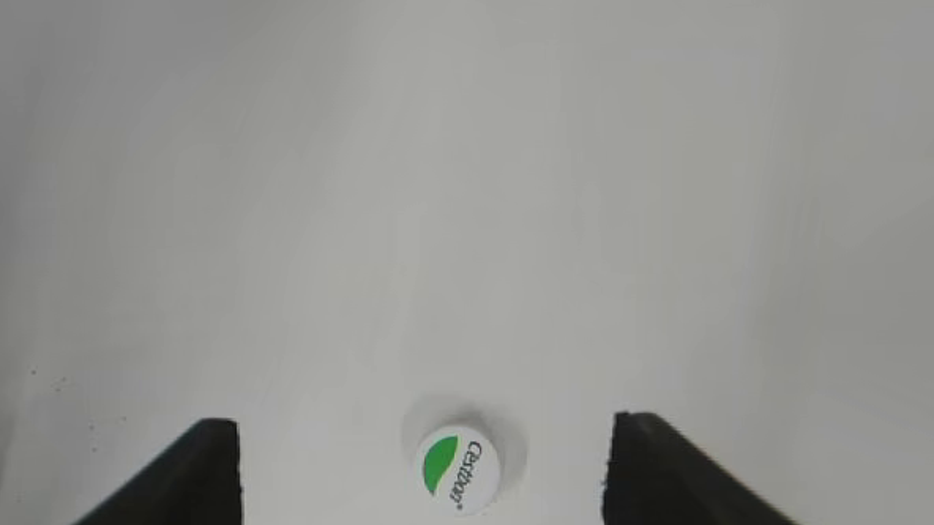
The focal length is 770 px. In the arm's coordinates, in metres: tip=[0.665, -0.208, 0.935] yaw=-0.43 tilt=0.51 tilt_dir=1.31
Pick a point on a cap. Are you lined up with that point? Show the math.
Cap: at (456, 470)
Spot straight below the gripper: (457, 418)
Gap right in the image ~ -0.001 m
Gap up in the image ~ -0.017 m
Image right, in the arm's axes = (cos(yaw), sin(yaw)) = (cos(-0.43), sin(-0.43)) = (0.909, -0.417)
Image up, in the arm's axes = (-sin(yaw), cos(yaw)) = (0.417, 0.909)
Move = gap right * image right + gap up * image up = -0.001 * (0.909, -0.417) + (-0.017) * (0.417, 0.909) = (-0.008, -0.015) m
New position = tip + move = (0.665, -0.208) + (-0.008, -0.015) = (0.657, -0.223) m
Distance to move = sqrt((-0.008)**2 + (-0.015)**2) = 0.017 m
Lined up (within 0.02 m)? 0.017 < 0.02, so yes
